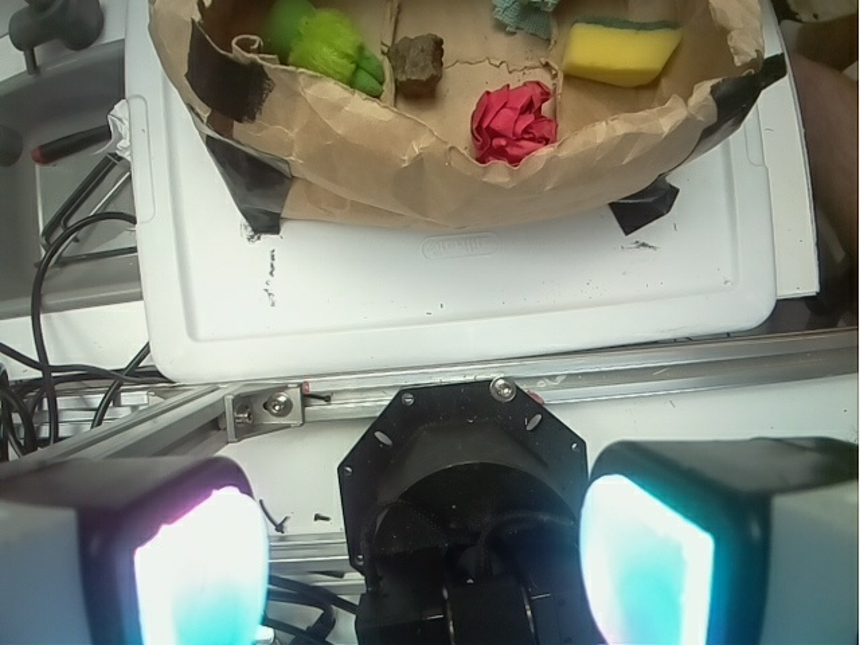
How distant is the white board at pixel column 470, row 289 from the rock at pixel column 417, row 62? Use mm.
Around 140 millimeters.
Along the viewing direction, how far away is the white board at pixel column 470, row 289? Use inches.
The camera is 11.5 inches from the white board at pixel column 470, row 289.
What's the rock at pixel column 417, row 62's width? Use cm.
It measures about 3.0 centimeters.
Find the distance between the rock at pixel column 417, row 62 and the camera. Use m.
0.252 meters or so.
